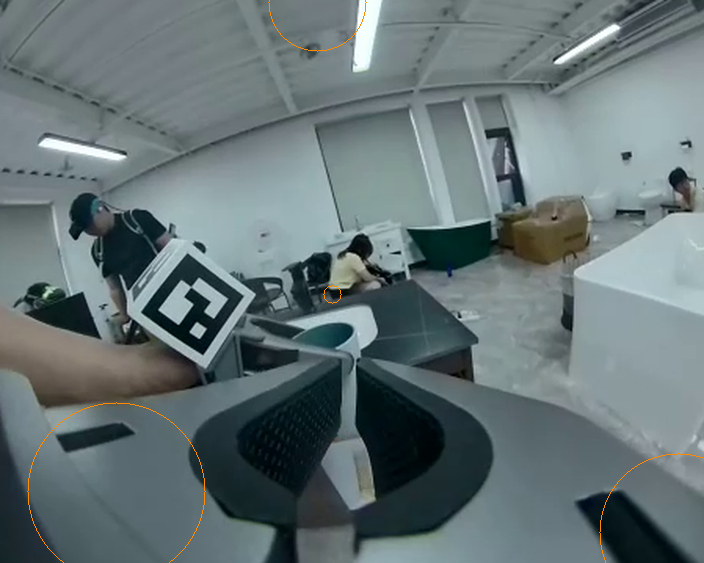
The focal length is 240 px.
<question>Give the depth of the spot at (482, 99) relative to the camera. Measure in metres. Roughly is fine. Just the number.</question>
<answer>3.2</answer>
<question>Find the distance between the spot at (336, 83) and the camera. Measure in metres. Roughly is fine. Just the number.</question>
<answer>2.6</answer>
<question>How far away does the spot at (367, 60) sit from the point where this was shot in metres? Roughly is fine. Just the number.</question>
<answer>1.8</answer>
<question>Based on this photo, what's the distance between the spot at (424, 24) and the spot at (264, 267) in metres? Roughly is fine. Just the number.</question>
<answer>3.5</answer>
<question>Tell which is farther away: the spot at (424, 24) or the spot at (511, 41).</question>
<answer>spot at (511, 41)</answer>
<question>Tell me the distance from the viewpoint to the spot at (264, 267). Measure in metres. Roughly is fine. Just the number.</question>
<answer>3.2</answer>
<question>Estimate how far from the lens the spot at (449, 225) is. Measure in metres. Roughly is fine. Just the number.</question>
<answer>3.5</answer>
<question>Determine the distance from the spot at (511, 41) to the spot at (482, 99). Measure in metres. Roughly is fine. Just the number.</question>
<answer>1.3</answer>
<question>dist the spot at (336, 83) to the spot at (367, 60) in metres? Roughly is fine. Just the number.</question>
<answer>1.0</answer>
